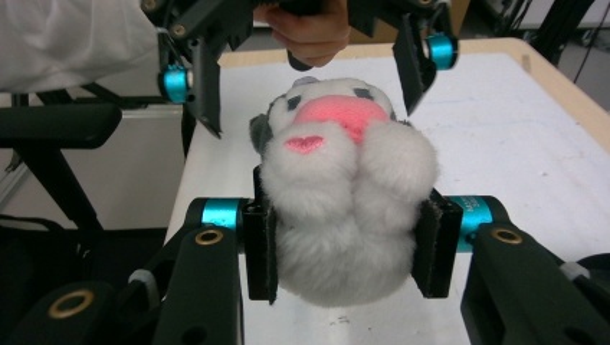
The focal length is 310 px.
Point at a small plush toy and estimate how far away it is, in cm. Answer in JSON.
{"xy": [348, 167], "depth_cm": 7.4}
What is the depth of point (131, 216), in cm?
118.7
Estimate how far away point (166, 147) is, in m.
1.433
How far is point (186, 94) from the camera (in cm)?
14.1
